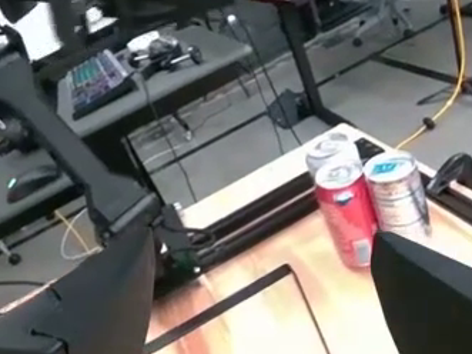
grip width for the can seen at [341, 189] ... 2.0 inches
the can seen at [341, 189] longest dimension ... 5.1 inches
3D distance between the canned beverage seen at [391, 173] and the can seen at [341, 189] ... 2.2 inches
camera range to the canned beverage seen at [391, 173] ... 18.2 inches
